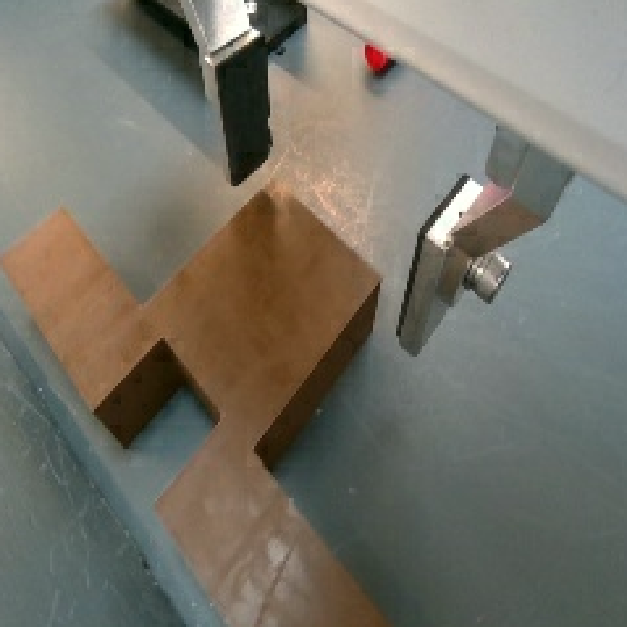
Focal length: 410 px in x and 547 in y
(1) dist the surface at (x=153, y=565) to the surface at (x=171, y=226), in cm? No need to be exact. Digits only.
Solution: 12
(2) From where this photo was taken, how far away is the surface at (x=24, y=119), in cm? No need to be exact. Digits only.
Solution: 24
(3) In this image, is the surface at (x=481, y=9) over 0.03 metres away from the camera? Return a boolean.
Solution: True
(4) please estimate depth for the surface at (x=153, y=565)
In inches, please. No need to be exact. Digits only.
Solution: 6
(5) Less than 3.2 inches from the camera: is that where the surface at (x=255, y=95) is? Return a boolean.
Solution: False
